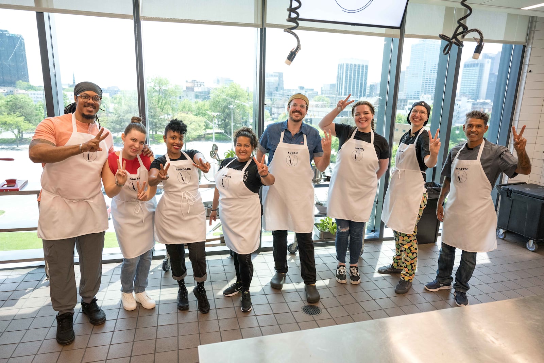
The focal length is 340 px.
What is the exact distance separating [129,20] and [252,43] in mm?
1102

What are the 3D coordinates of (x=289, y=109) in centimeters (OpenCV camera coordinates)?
(14, -57, 266)

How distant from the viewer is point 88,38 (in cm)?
291

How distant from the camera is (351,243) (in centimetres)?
302

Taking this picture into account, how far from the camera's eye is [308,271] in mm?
2770

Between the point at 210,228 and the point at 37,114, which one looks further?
the point at 210,228

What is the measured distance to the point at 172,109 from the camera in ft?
10.6

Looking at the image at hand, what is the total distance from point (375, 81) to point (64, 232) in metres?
3.22

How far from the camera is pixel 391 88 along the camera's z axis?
365 cm

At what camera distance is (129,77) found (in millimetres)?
3043

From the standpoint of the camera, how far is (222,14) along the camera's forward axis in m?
3.02

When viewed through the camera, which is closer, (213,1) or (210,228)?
(213,1)

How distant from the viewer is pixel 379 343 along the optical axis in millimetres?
1027

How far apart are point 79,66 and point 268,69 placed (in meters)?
1.69

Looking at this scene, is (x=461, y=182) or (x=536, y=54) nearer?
(x=461, y=182)

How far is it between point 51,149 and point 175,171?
74 centimetres

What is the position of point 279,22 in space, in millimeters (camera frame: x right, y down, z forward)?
(71, -1467, 3125)

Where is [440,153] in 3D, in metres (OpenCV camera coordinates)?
(2.03, -0.33, 4.06)

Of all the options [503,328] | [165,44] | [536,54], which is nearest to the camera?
[503,328]

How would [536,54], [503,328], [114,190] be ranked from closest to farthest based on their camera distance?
[503,328]
[114,190]
[536,54]

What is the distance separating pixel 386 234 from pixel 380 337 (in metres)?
3.19

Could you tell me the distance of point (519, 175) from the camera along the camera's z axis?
4.46 metres

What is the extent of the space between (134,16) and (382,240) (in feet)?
11.3
